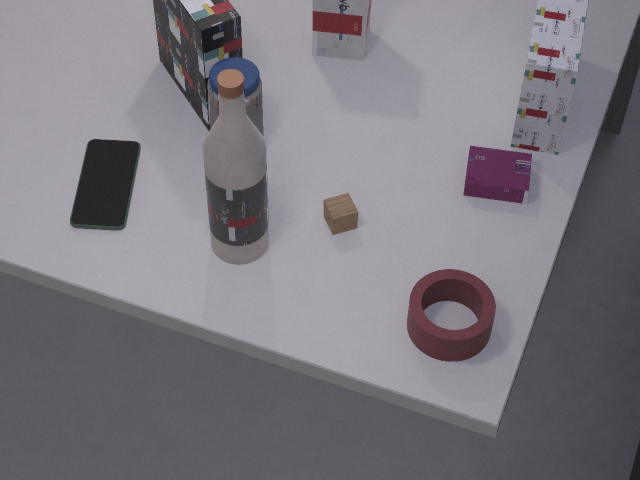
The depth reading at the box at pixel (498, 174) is 5.7 ft.
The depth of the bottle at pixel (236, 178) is 5.1 ft.
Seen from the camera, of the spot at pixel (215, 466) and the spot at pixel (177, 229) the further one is the spot at pixel (215, 466).
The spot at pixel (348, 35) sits 6.2 ft from the camera.
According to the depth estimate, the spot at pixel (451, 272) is 5.3 ft from the camera.
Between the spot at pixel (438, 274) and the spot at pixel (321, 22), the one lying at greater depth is the spot at pixel (321, 22).
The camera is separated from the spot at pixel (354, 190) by 5.8 ft.
